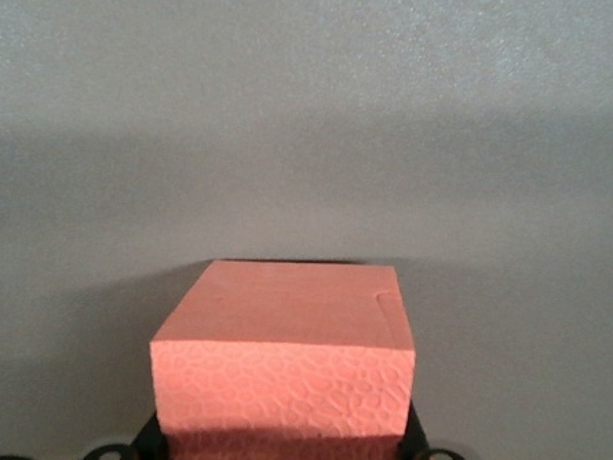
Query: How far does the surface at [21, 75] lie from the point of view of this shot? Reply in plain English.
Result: In camera coordinates, the surface at [21, 75] has a depth of 15.8 cm.
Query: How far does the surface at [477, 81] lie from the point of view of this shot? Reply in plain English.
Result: In camera coordinates, the surface at [477, 81] has a depth of 17.6 cm.
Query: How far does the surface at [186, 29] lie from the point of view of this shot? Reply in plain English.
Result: In camera coordinates, the surface at [186, 29] has a depth of 16.1 cm.
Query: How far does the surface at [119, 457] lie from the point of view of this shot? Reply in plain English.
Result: In camera coordinates, the surface at [119, 457] has a depth of 11.5 cm.
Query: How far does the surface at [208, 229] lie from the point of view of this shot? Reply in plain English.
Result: In camera coordinates, the surface at [208, 229] has a depth of 17.6 cm.
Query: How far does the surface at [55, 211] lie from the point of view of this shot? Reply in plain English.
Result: In camera coordinates, the surface at [55, 211] has a depth of 16.9 cm.
